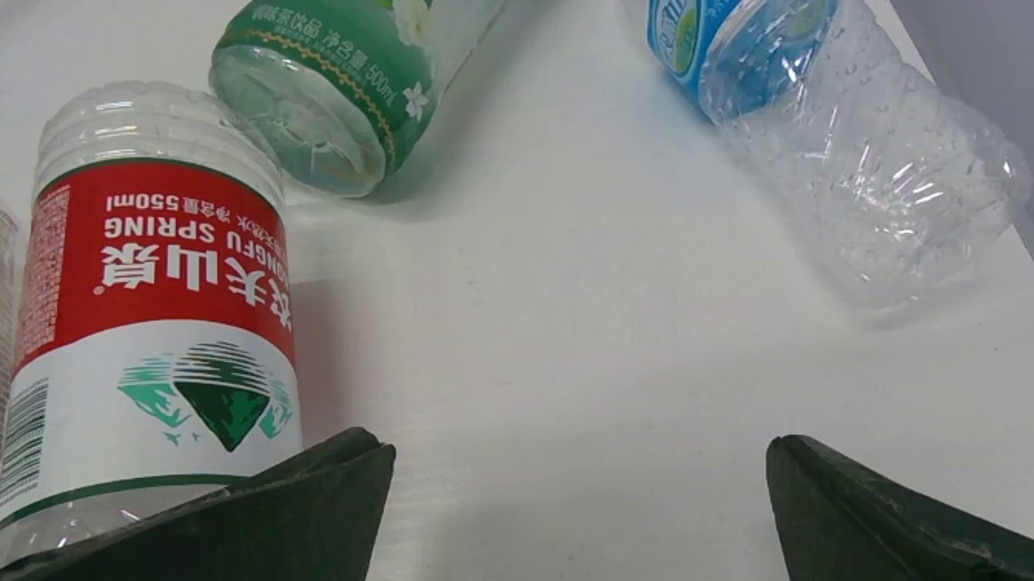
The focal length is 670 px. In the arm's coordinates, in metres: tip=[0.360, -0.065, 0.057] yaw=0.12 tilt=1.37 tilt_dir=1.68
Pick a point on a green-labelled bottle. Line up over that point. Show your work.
Green-labelled bottle: at (347, 70)
Going straight down, the gripper lands at: (567, 517)
Offset right in the image ≈ -0.071 m
Offset up in the image ≈ 0.119 m
Image right, in the arm's axes = (cos(yaw), sin(yaw)) = (cos(0.12), sin(0.12)) = (0.993, 0.120)
Image up, in the arm's axes = (-sin(yaw), cos(yaw)) = (-0.120, 0.993)
Move = offset right × image right + offset up × image up = -0.071 × (0.993, 0.120) + 0.119 × (-0.120, 0.993) = (-0.085, 0.110) m
Target = tip + move = (0.360, -0.065) + (-0.085, 0.110) = (0.275, 0.045) m
Length of the move = √((-0.085)² + 0.110²) = 0.139 m
Lined up before moving (within 0.02 m)? 0.139 ≥ 0.02, so no
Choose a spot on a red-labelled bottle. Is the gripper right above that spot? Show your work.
Red-labelled bottle: at (154, 324)
Going straight down, the gripper lands at: (567, 517)
Offset right in the image ≈ -0.096 m
Offset up in the image ≈ 0.024 m
Image right, in the arm's axes = (cos(yaw), sin(yaw)) = (cos(0.12), sin(0.12)) = (0.993, 0.120)
Image up, in the arm's axes = (-sin(yaw), cos(yaw)) = (-0.120, 0.993)
Move = offset right × image right + offset up × image up = -0.096 × (0.993, 0.120) + 0.024 × (-0.120, 0.993) = (-0.098, 0.012) m
Target = tip + move = (0.360, -0.065) + (-0.098, 0.012) = (0.262, -0.053) m
Length of the move = √((-0.098)² + 0.012²) = 0.099 m
Lined up (within 0.02 m)? 0.099 ≥ 0.02, so no
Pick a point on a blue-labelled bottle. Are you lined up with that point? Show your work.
Blue-labelled bottle: at (849, 116)
Going straight down, the gripper lands at: (567, 517)
Offset right in the image ≈ 0.094 m
Offset up in the image ≈ 0.132 m
Image right, in the arm's axes = (cos(yaw), sin(yaw)) = (cos(0.12), sin(0.12)) = (0.993, 0.120)
Image up, in the arm's axes = (-sin(yaw), cos(yaw)) = (-0.120, 0.993)
Move = offset right × image right + offset up × image up = 0.094 × (0.993, 0.120) + 0.132 × (-0.120, 0.993) = (0.078, 0.142) m
Target = tip + move = (0.360, -0.065) + (0.078, 0.142) = (0.438, 0.077) m
Length of the move = √(0.078² + 0.142²) = 0.162 m
Lined up (within 0.02 m)? 0.162 ≥ 0.02, so no
